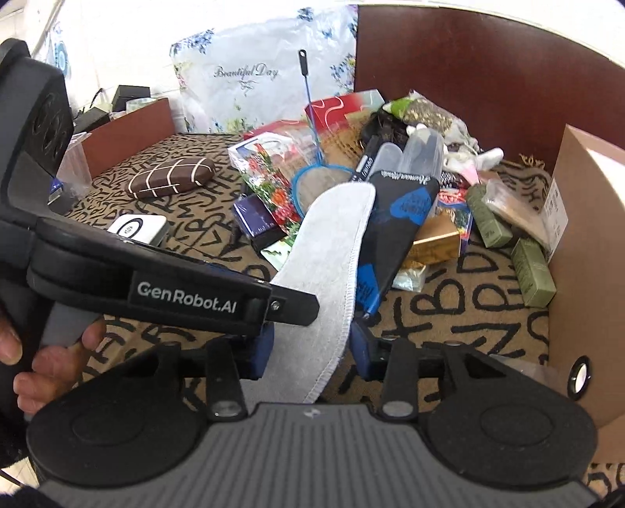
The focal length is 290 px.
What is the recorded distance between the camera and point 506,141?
13.83 inches

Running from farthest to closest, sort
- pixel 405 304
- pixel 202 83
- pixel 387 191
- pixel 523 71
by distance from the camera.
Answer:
pixel 202 83, pixel 523 71, pixel 387 191, pixel 405 304

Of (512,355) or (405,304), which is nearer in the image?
(512,355)

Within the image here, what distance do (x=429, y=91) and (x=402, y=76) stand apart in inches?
1.92

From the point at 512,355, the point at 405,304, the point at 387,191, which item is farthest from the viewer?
the point at 387,191

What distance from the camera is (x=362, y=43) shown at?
37.0 centimetres

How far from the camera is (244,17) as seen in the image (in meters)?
0.43

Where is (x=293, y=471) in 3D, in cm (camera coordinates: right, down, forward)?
(-0.4, 3.6, 3.9)

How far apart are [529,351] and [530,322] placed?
1.08 inches

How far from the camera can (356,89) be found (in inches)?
16.81

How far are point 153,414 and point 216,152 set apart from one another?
0.51 meters

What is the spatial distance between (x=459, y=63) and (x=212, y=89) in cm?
52.2

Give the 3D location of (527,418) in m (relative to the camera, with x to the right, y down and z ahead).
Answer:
(0.046, 0.036, 0.043)

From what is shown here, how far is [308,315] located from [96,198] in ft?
1.72

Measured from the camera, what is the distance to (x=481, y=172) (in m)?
0.30

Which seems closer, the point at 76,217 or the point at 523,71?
the point at 523,71

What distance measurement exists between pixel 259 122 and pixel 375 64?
285 mm

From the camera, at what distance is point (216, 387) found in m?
0.06

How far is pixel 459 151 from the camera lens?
1.070ft

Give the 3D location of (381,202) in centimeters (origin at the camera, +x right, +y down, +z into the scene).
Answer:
(5.4, -4.4, 23.2)

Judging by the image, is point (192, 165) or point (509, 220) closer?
point (509, 220)

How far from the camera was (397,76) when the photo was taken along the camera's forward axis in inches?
14.94

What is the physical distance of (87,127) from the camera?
0.45 metres
